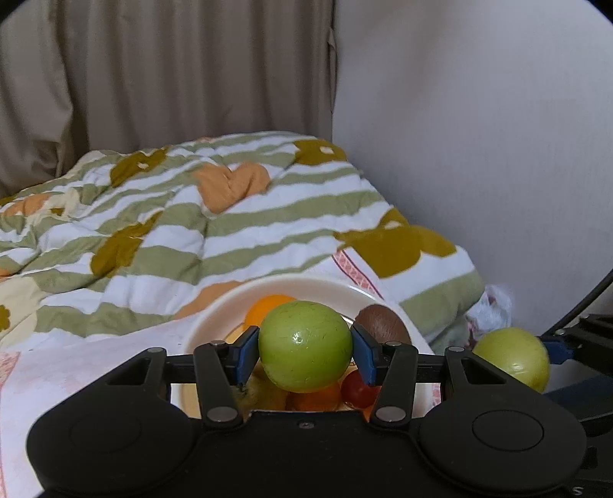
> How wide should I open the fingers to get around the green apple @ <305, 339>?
0.045 m
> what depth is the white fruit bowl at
0.240 m
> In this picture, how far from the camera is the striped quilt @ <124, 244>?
0.549 m
